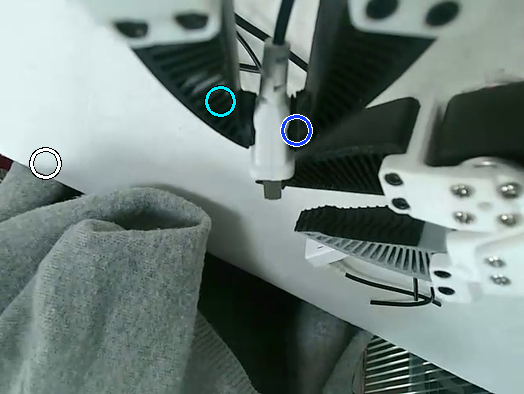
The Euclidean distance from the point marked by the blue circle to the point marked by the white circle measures 43 centimeters.
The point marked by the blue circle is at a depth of 12 centimeters.
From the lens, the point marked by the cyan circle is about 11 centimeters away.
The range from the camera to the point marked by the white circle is 45 centimeters.
